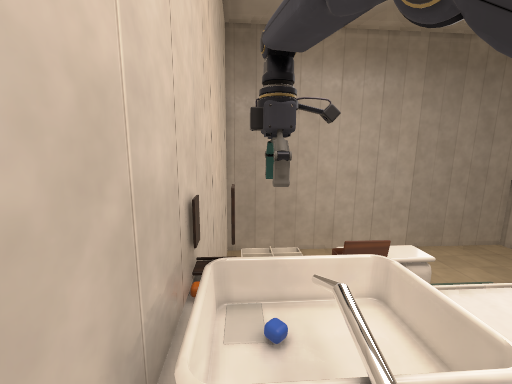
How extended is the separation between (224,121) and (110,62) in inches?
91.14

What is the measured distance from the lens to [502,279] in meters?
2.384

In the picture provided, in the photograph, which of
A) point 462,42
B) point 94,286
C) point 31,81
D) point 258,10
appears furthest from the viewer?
point 462,42

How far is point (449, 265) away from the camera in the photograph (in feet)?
8.764

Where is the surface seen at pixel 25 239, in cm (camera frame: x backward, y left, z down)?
(-16.0, 15.4, 3.2)

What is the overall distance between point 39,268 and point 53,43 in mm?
170

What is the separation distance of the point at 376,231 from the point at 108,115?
339.7cm

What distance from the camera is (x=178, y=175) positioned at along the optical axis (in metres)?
0.571

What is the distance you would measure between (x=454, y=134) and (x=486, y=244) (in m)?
1.607

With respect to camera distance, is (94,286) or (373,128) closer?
(94,286)

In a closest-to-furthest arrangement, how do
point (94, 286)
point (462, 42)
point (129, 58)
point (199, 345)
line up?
point (94, 286) < point (129, 58) < point (199, 345) < point (462, 42)

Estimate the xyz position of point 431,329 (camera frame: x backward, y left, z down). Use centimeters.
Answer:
(-47.0, -34.3, 26.8)

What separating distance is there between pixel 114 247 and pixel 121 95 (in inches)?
7.17

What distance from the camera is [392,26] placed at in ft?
8.688

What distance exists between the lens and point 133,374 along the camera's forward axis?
0.323 meters

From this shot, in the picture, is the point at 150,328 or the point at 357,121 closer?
the point at 150,328

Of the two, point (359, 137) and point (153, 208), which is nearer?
point (153, 208)

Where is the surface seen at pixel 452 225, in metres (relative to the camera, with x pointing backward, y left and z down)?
(-3.191, -2.607, 0.444)

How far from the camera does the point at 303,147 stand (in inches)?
113.22

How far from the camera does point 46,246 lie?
0.178m

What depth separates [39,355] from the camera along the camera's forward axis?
6.74 inches

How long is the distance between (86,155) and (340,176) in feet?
9.839

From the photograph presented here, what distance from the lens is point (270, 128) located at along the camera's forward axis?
380mm
